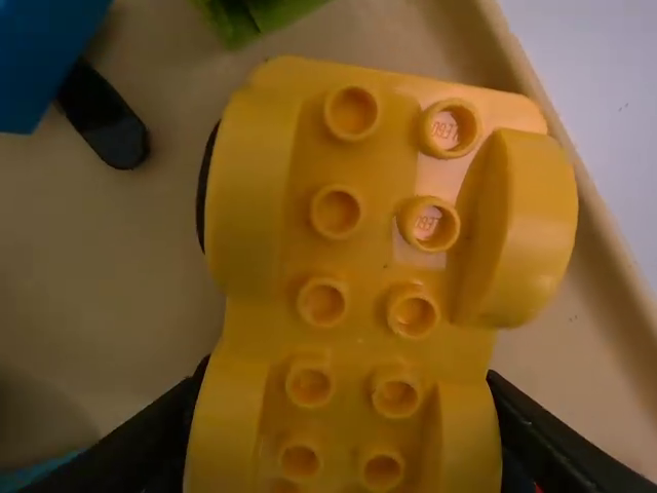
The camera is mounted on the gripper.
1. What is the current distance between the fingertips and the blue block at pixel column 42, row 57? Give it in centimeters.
8.9 cm.
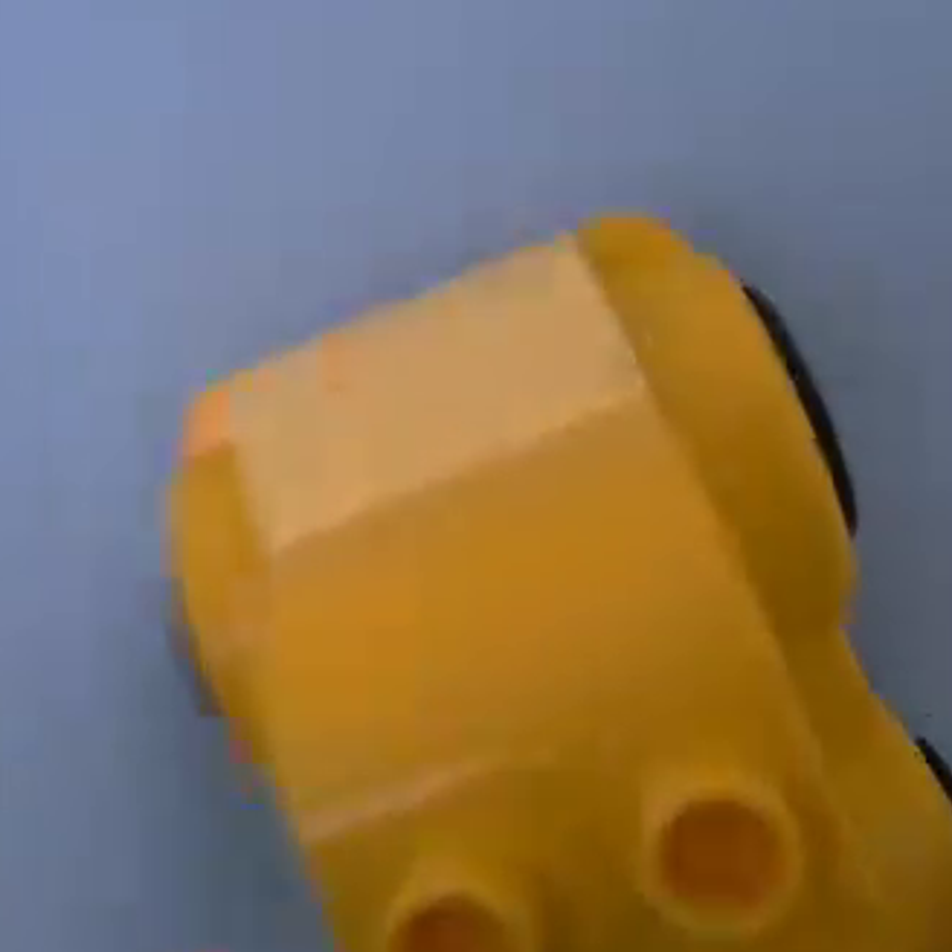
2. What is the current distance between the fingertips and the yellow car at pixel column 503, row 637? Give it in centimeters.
2.3 cm.
